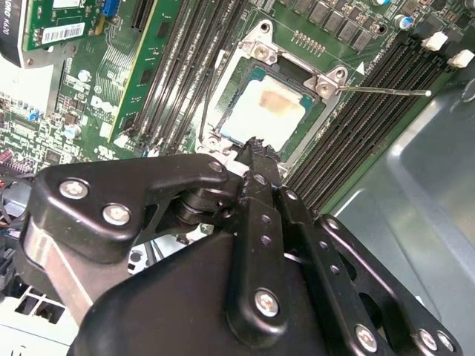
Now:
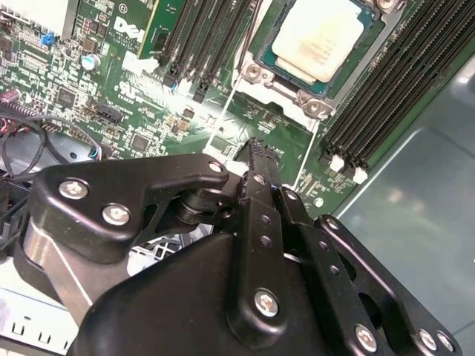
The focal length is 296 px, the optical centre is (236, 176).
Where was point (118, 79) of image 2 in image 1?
[97, 144]
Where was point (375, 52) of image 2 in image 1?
[319, 126]
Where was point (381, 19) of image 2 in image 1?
[321, 101]
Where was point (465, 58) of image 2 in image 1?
[398, 132]
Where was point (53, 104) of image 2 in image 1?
[42, 161]
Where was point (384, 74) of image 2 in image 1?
[329, 143]
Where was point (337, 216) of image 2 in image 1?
hidden
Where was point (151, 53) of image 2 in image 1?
[121, 133]
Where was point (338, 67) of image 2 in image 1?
[288, 138]
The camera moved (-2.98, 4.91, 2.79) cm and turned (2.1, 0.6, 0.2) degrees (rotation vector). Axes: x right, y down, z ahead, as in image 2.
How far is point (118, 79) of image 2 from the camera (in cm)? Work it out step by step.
In image 1: (97, 144)
Lens distortion: small
Without the rotation = (97, 144) rotated by (-2.1, -0.6, -0.2) degrees = (94, 155)
Disparity in y = 155 - 79 = 76 px
Pixels from centre = 155 - 176 = -21 px
Depth = (focal length * move down - pixels from centre * move ahead) / disparity = (296 * 4.91 - (-21) * 2.79) / 76 = (1453.36 - (-58.59)) / 76 = 1511.95 / 76 = 19.9 cm
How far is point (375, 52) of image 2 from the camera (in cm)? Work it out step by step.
In image 1: (319, 126)
Lens distortion: small
Without the rotation = (319, 126) rotated by (-2.1, -0.6, -0.2) degrees = (315, 137)
Disparity in y = 137 - 52 = 85 px
Pixels from centre = 137 - 176 = -39 px
Depth = (focal length * move down - pixels from centre * move ahead) / disparity = (296 * 4.91 - (-39) * 2.79) / 85 = (1453.36 - (-108.81)) / 85 = 1562.17 / 85 = 18.4 cm
